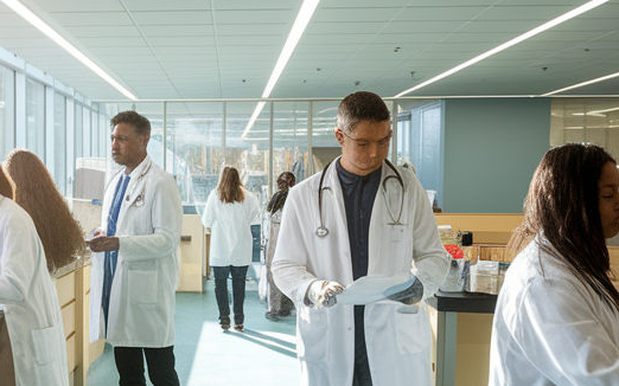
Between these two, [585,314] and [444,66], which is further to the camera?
[444,66]

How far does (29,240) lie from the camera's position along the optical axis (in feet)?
8.13

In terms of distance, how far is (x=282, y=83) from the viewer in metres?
11.6

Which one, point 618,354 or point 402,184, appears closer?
point 618,354

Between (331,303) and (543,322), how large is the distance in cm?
72

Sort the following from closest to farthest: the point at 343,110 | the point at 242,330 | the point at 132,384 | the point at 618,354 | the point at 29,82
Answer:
the point at 618,354 → the point at 343,110 → the point at 132,384 → the point at 242,330 → the point at 29,82

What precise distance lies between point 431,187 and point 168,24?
28.5 ft

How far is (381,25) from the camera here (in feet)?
24.4

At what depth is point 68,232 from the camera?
9.84 feet

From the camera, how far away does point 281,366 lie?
19.1ft

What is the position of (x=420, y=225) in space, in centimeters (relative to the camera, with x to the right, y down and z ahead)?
(37, 12, 268)

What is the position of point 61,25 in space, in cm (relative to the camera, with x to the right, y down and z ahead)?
(-248, -169, 673)

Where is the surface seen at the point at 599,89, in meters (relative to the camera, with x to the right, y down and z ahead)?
(4.64, -1.71, 13.32)

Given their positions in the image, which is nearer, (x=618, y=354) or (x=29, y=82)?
(x=618, y=354)

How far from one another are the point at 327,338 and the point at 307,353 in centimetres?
9

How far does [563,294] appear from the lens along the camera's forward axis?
1704 millimetres

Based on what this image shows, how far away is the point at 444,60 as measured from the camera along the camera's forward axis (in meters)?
9.77

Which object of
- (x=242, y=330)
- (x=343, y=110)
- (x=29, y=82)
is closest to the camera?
(x=343, y=110)

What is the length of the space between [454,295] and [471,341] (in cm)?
26

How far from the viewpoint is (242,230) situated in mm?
7350

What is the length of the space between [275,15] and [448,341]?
432 centimetres

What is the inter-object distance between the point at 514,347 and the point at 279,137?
43.4 ft

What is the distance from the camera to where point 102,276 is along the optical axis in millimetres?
3642
